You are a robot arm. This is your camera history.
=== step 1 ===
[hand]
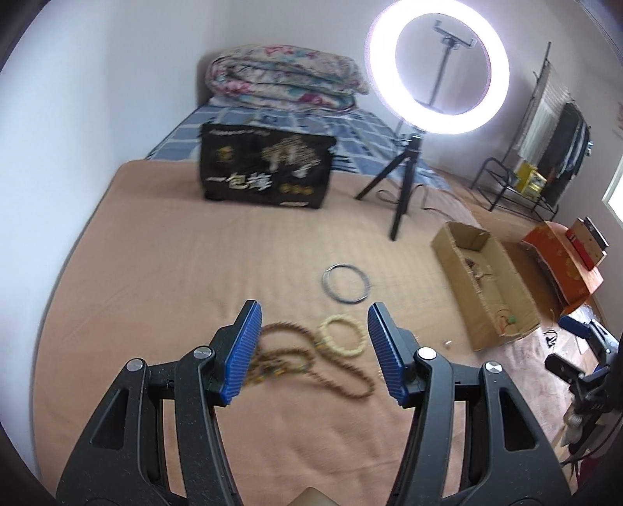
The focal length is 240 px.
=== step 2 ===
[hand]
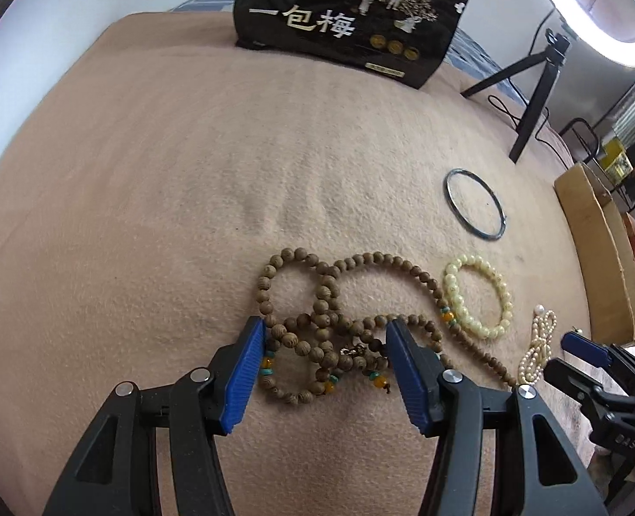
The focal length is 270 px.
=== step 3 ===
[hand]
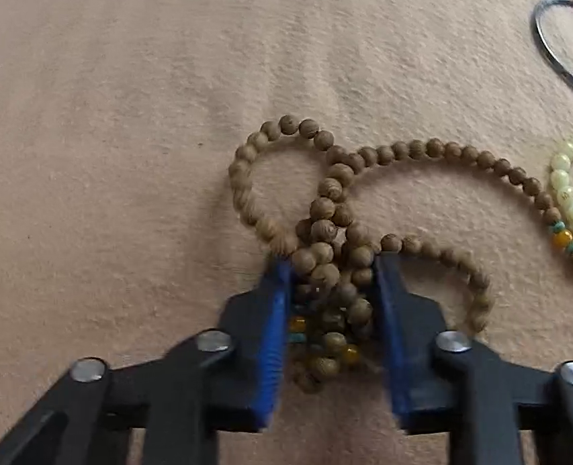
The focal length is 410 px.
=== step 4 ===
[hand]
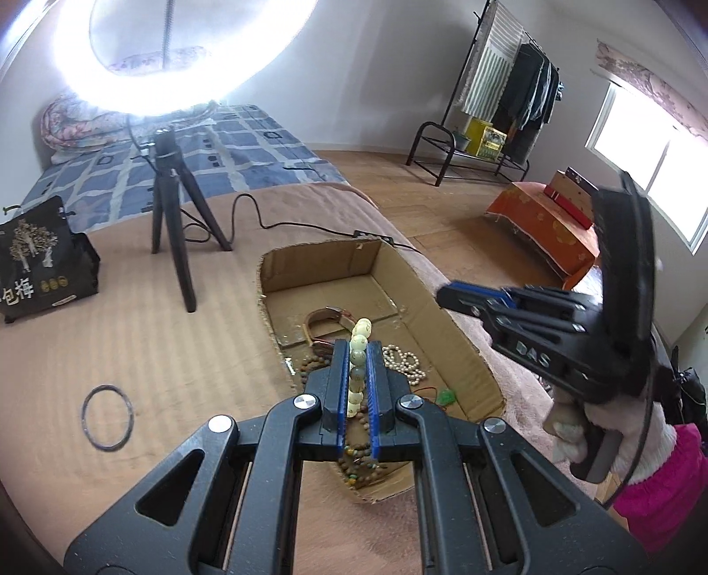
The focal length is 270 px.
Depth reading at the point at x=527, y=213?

1.290 metres.

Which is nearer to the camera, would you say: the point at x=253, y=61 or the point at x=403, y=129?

The point at x=253, y=61.

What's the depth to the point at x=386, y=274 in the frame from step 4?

0.355 metres.

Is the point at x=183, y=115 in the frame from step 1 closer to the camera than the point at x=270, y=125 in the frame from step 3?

No.

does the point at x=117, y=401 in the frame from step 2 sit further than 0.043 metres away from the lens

Yes.

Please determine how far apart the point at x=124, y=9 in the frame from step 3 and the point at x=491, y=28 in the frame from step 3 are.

0.169 metres.

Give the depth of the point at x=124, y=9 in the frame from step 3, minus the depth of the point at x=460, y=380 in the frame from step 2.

0.090 metres.

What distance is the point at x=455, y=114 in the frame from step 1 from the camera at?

0.312 metres.

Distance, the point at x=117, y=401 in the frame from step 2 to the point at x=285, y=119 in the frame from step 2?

0.196 metres.

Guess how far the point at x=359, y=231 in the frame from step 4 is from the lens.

0.456 metres.

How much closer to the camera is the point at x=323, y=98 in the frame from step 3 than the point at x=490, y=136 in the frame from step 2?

0.124 metres.

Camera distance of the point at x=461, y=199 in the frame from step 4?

1.644 metres.

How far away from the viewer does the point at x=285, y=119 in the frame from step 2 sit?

0.180 metres.

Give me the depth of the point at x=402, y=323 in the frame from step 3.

0.087 metres.

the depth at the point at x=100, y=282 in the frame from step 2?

0.107 metres.

